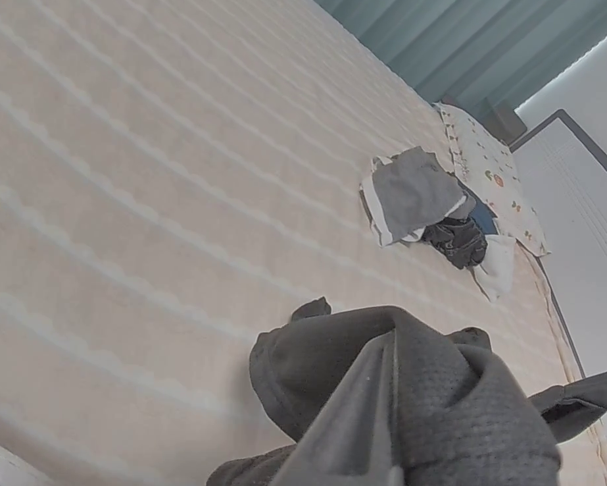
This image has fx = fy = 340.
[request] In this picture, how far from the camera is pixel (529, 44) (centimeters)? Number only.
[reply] 129.1
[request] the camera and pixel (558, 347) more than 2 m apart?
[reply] no
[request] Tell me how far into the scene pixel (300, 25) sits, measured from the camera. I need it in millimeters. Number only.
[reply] 915
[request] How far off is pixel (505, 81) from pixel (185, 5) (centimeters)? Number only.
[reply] 165.2
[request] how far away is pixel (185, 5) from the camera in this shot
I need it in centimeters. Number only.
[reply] 57.8
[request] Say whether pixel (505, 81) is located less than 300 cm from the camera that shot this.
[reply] yes
